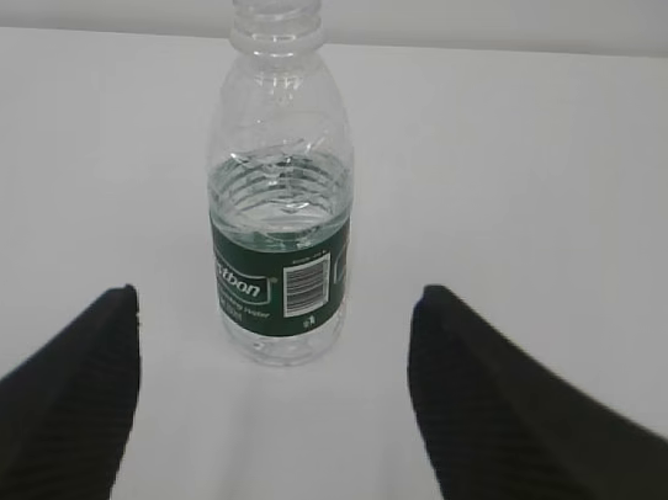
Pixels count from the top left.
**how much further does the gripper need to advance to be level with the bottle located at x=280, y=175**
About 4.4 inches.

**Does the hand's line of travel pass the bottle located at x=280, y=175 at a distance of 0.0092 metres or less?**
No.

